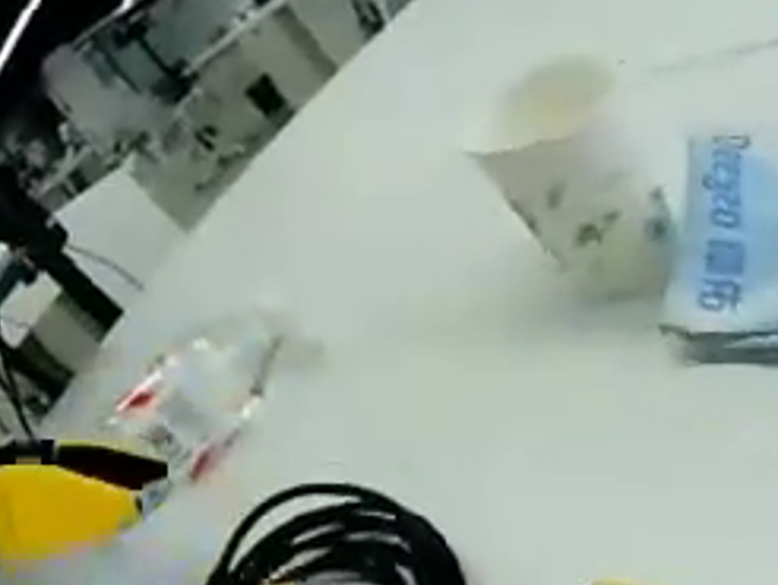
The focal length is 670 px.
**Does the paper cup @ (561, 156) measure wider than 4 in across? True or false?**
False

